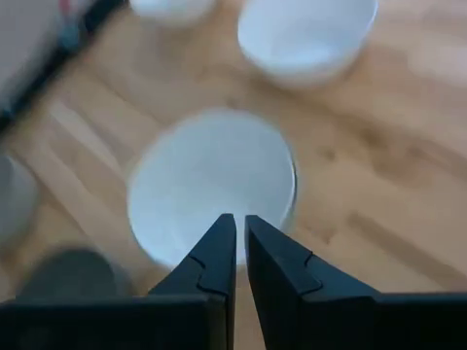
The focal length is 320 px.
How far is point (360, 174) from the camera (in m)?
0.33
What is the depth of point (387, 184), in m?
0.32
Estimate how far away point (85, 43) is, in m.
0.62
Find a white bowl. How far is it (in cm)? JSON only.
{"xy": [301, 35], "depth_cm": 42.9}
